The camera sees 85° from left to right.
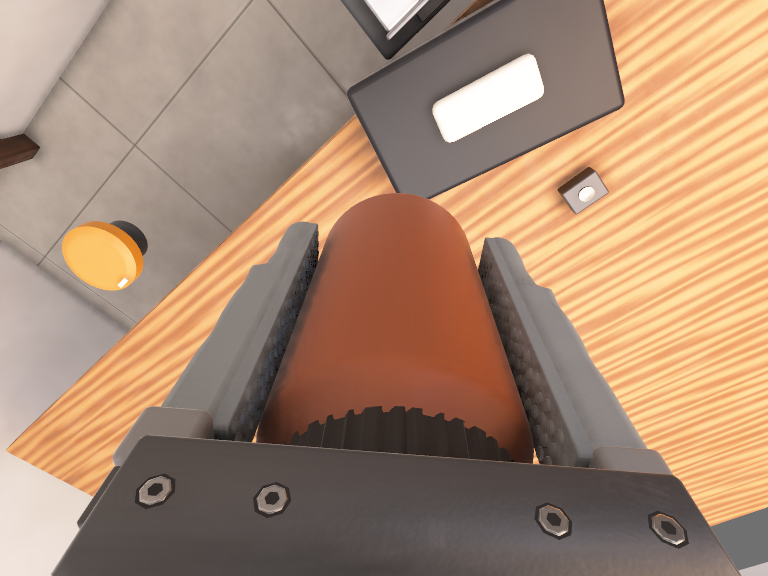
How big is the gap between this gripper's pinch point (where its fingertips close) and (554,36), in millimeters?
369

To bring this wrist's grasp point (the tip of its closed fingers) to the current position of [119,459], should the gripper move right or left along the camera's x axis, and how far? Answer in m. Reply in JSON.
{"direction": "left", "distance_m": 0.049}

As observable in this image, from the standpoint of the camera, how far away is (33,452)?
923mm

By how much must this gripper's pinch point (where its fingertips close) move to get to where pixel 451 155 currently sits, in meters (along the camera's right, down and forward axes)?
(0.069, -0.133, 0.302)

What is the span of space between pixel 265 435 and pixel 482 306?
2.60 inches

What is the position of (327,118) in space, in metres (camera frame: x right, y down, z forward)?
(-0.168, -0.503, 1.246)

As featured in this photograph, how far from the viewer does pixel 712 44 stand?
492 millimetres

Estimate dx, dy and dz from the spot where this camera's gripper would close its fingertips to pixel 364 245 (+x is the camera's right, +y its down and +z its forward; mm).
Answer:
(-12, 2, -35)

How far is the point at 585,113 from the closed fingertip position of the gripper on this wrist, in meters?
0.384

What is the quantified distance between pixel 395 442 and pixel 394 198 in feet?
0.370

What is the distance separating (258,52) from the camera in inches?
45.82

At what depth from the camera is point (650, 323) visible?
2.282 feet

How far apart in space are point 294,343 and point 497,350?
0.051 meters

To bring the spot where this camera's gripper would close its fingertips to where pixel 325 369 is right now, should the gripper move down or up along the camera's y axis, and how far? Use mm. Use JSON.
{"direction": "down", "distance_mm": 32}

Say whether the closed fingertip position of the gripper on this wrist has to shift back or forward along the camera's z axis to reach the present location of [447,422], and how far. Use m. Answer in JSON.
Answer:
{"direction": "back", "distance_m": 0.089}

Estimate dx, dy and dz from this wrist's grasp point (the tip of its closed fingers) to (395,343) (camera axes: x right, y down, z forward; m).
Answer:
(-0.004, 0.027, -0.080)

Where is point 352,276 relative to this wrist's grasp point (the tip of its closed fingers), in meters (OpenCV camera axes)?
(-0.015, 0.012, -0.051)

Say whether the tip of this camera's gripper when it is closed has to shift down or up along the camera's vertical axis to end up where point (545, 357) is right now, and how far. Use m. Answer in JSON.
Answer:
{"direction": "down", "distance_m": 0.032}

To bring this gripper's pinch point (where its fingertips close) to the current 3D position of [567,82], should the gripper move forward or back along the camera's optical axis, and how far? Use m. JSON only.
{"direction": "forward", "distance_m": 0.261}

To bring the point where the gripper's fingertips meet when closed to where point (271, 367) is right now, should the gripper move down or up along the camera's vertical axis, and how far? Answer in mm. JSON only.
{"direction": "down", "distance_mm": 36}
